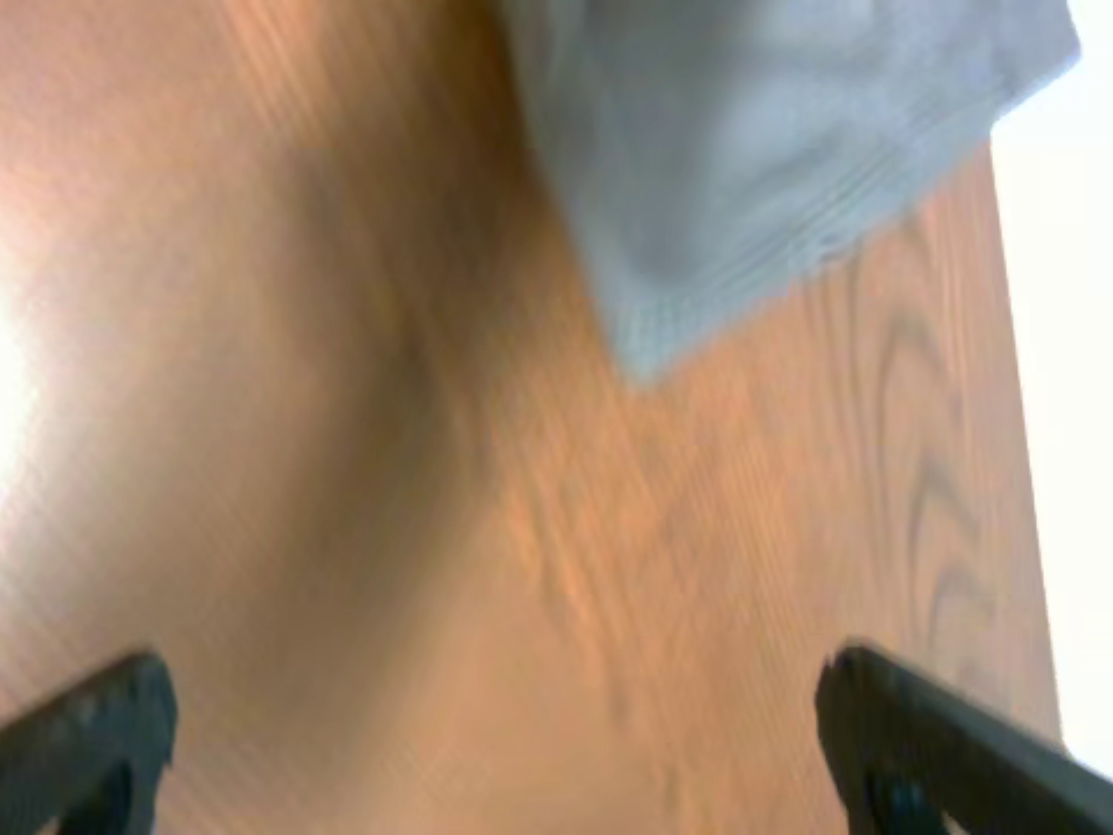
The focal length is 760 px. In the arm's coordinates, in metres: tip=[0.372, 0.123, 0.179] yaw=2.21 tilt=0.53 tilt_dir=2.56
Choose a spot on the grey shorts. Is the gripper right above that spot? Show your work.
Grey shorts: at (768, 140)
Spot straight below the gripper: (220, 378)
Offset right in the picture ≈ 0.208 m
Offset up in the picture ≈ 0.084 m
Picture right, in the arm's axes = (cos(yaw), sin(yaw)) = (cos(2.21), sin(2.21)) = (-0.597, 0.803)
Picture up, in the arm's axes = (-sin(yaw), cos(yaw)) = (-0.803, -0.597)
Move = offset right × picture right + offset up × picture up = 0.208 × (-0.597, 0.803) + 0.084 × (-0.803, -0.597) = (-0.192, 0.117) m
Goal = tip + move = (0.372, 0.123) + (-0.192, 0.117) = (0.180, 0.240) m
Distance to move = √((-0.192)² + 0.117²) = 0.225 m
Lined up (within 0.02 m)? 0.225 ≥ 0.02, so no
